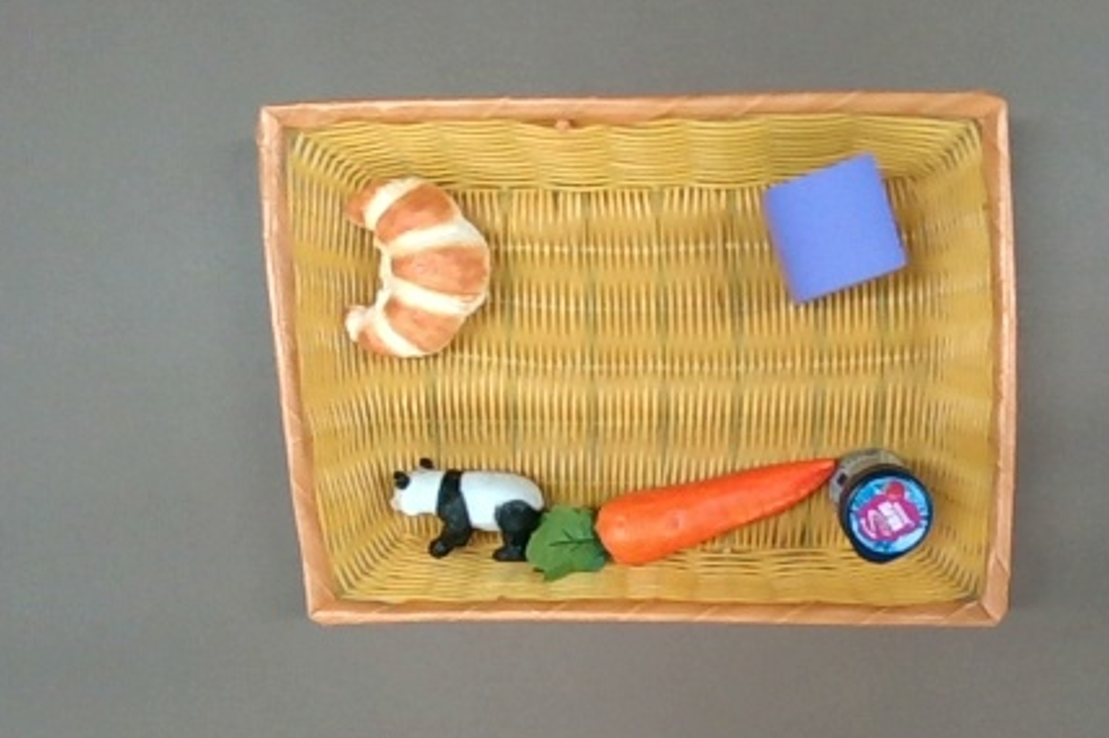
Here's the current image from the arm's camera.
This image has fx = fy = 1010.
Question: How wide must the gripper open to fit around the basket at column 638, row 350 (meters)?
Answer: 0.278 meters.

